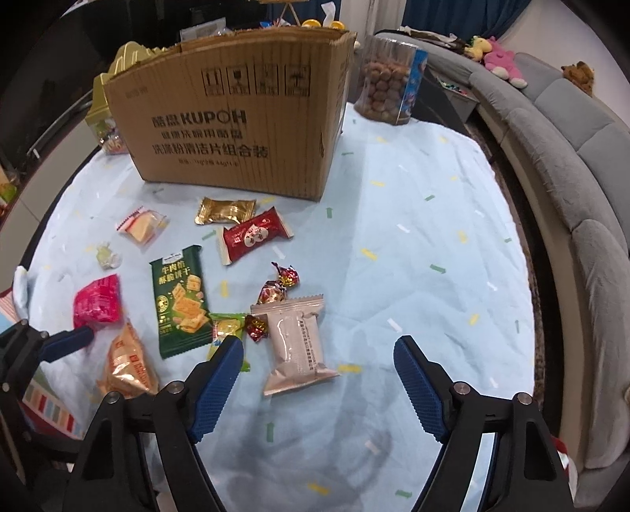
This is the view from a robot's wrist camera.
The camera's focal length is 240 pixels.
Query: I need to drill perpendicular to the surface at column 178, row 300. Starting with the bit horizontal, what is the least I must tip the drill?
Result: 89 deg.
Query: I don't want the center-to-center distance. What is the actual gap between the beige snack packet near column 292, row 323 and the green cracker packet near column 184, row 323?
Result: 35 mm.
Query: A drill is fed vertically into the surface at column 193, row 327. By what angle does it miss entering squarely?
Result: 24 deg.
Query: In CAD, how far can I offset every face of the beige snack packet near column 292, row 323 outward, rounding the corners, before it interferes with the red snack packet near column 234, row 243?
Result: 50 mm.
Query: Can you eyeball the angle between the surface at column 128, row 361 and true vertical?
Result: 81 deg.
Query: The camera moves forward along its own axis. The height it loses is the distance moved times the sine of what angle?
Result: 59 deg.
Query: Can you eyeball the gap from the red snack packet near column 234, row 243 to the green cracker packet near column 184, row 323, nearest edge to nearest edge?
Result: 18 mm.
